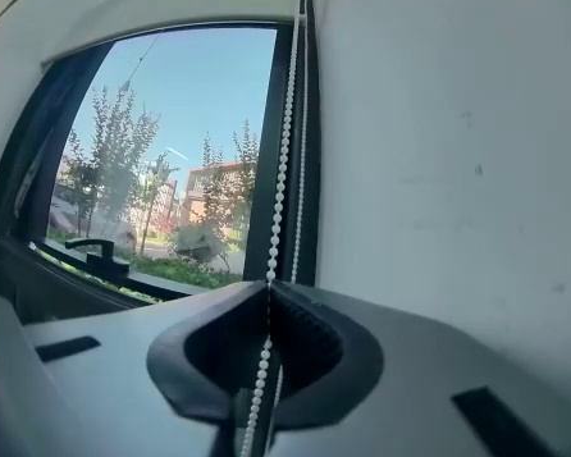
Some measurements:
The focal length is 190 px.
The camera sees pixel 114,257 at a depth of 13.0 inches.
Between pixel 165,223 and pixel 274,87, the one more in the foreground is pixel 274,87.
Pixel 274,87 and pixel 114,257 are 18.4 inches apart.
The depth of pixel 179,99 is 13.0 inches.
